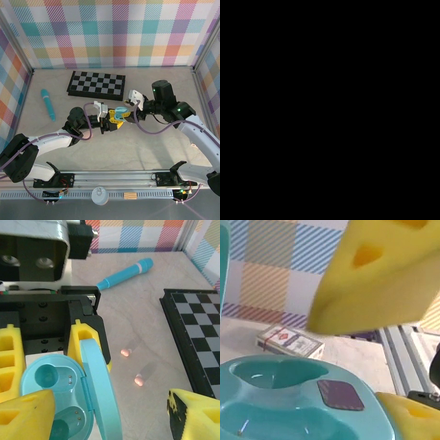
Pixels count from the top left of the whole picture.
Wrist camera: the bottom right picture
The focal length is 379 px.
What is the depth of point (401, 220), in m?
0.082
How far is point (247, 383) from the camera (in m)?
0.086
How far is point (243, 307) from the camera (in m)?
0.736
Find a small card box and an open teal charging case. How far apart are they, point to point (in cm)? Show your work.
Small card box: pixel (291, 342), depth ≈ 57.1 cm
Open teal charging case: pixel (295, 425), depth ≈ 7.5 cm
Gap in the image plane ≈ 6.8 cm
Depth gap = 57.1 - 7.5 = 49.6 cm
Distance = sqrt(gap in the image plane^2 + depth gap^2) = sqrt(6.8^2 + 49.6^2) = 50.1 cm
